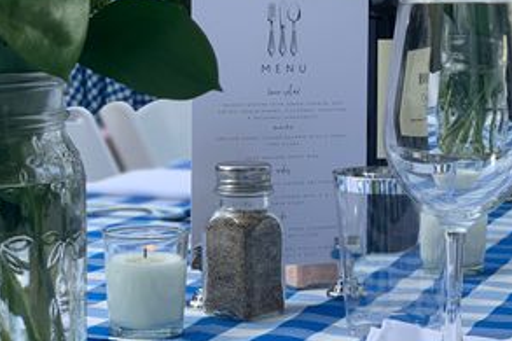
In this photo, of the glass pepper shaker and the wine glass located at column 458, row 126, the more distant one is the glass pepper shaker.
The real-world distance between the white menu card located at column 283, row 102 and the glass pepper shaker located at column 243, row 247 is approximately 0.4 ft.
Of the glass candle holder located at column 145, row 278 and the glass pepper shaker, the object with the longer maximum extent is the glass pepper shaker.
